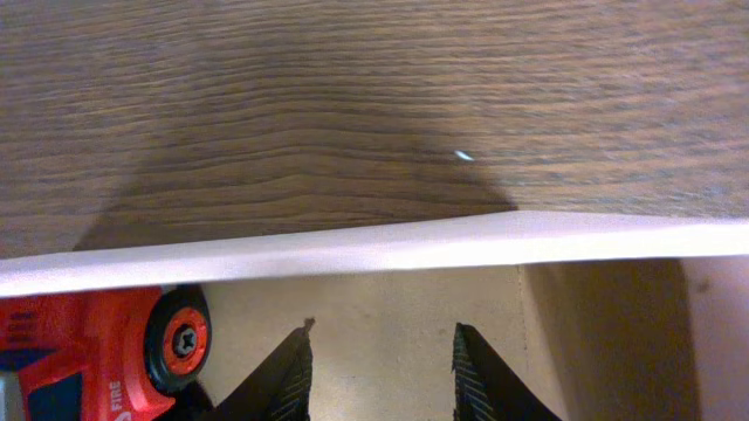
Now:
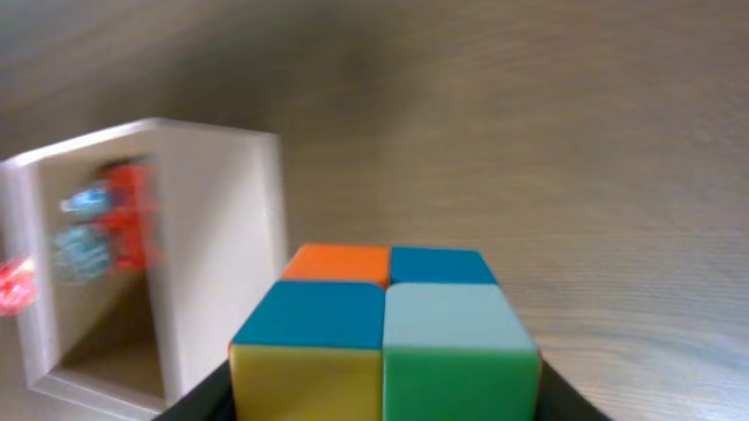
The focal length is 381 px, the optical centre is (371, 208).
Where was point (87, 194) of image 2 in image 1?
out of view
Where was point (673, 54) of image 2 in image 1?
out of view
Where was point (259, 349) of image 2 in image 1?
moved
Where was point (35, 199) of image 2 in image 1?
out of view
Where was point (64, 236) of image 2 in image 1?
out of view
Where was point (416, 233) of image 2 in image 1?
out of view
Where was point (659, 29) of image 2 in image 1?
out of view
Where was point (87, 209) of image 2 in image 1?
out of view
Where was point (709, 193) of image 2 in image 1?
out of view
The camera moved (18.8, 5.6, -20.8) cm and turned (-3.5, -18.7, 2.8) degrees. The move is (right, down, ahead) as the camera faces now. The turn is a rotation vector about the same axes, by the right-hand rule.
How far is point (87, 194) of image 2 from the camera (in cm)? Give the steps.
Same point in image 1: out of view, so can't triangulate
Depth ≈ 31.4 cm
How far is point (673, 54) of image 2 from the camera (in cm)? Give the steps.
Same point in image 1: out of view, so can't triangulate
Depth ≈ 18.5 cm
